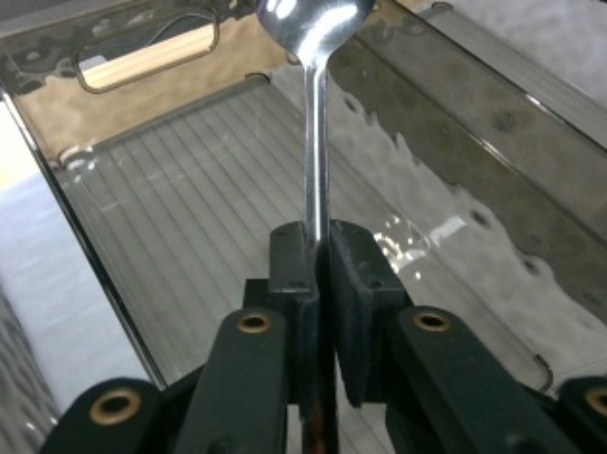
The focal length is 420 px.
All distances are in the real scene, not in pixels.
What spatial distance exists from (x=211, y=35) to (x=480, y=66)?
15.4cm

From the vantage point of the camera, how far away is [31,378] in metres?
0.16

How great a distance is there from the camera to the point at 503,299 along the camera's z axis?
207mm

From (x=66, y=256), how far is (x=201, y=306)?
7.7 cm

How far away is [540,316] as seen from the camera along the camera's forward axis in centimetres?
19.3

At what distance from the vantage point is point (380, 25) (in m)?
0.24

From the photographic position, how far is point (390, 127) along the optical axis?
21.7 centimetres

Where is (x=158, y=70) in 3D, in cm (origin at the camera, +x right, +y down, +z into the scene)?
(-8.7, -9.5, 24.7)

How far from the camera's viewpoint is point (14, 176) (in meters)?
0.24

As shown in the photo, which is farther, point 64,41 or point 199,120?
point 199,120

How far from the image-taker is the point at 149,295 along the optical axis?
0.20 m

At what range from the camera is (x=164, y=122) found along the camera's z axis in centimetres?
26.5

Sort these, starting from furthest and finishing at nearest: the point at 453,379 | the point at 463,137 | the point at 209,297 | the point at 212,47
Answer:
the point at 212,47
the point at 209,297
the point at 463,137
the point at 453,379

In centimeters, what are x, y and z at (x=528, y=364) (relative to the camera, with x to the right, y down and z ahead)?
(10.7, 6.6, 20.4)

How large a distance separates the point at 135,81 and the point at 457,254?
0.21 metres

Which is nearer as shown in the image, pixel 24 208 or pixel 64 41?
pixel 64 41

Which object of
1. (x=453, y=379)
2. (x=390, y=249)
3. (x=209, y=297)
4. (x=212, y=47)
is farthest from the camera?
(x=212, y=47)

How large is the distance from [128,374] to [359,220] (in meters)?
0.14

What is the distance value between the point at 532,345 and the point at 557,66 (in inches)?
8.94

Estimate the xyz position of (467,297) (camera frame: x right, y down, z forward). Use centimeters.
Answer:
(8.4, 3.6, 21.9)

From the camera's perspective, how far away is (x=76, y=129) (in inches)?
9.33

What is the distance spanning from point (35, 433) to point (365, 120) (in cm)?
20.2

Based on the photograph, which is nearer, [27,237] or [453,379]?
[453,379]
